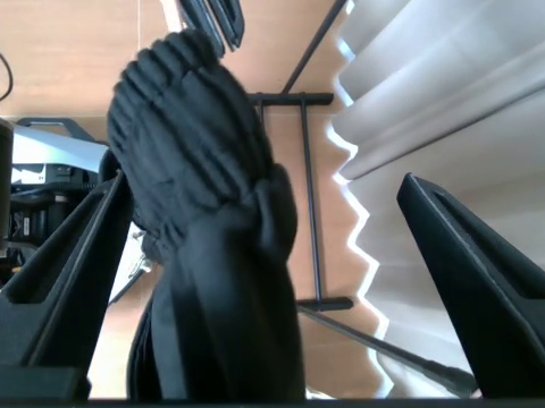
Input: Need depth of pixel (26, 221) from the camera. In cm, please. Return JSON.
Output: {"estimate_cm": 88.4}
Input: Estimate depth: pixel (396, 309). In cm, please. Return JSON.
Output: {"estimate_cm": 121.0}
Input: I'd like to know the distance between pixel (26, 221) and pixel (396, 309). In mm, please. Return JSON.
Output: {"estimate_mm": 1124}
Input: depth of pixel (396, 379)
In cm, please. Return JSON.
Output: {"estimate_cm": 125.2}
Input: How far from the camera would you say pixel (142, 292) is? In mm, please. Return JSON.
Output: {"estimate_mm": 1198}
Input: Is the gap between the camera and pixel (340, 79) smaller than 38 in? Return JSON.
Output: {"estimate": false}
